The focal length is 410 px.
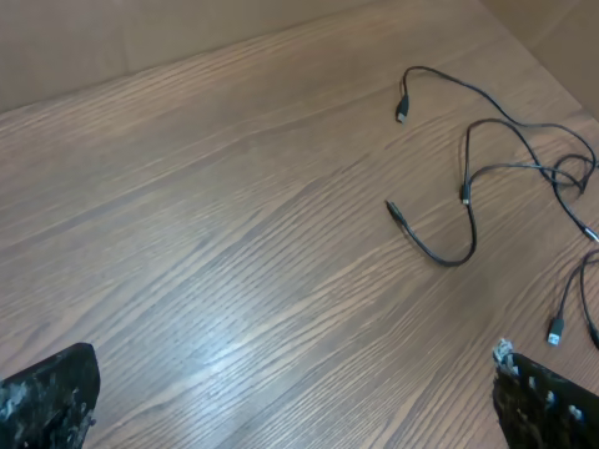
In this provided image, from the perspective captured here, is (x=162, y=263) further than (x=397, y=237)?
No

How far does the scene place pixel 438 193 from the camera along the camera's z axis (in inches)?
23.66

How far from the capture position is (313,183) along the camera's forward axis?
55.1 centimetres

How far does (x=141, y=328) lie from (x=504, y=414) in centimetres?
39.7

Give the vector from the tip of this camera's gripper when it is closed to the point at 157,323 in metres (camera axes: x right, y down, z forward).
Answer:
(-0.149, 0.070, 0.331)

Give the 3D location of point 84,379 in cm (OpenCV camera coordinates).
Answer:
(-4.7, 3.4, 8.8)

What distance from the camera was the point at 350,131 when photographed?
0.607m

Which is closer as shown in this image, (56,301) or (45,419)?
(45,419)

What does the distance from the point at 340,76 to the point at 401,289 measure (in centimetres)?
35.4

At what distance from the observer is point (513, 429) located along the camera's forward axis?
8.7 cm

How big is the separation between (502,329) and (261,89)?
475mm

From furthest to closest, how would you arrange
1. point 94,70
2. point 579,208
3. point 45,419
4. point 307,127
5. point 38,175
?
point 579,208 → point 307,127 → point 94,70 → point 38,175 → point 45,419

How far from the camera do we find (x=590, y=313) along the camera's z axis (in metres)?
0.583

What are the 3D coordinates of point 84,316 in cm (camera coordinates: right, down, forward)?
(-21.9, 9.3, 41.2)

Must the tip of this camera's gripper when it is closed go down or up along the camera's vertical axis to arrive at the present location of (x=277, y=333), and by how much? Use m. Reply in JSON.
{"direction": "down", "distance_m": 0.088}

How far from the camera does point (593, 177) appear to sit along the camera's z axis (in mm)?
712

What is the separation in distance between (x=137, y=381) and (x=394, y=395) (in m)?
0.278

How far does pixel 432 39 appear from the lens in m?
0.758

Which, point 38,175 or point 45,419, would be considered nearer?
point 45,419

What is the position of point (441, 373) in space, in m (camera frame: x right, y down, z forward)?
(0.170, 0.179, 0.484)

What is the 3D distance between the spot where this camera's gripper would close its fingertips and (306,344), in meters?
0.377

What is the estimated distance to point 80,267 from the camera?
0.430 metres

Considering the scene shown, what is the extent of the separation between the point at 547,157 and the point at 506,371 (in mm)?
737

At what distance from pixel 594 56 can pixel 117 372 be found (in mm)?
929

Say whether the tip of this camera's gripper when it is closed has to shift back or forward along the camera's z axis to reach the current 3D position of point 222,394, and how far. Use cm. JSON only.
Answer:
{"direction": "forward", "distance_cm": 31.9}

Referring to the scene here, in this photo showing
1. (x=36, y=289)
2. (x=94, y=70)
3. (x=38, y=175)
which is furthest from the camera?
(x=94, y=70)

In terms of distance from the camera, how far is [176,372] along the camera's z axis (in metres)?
0.412
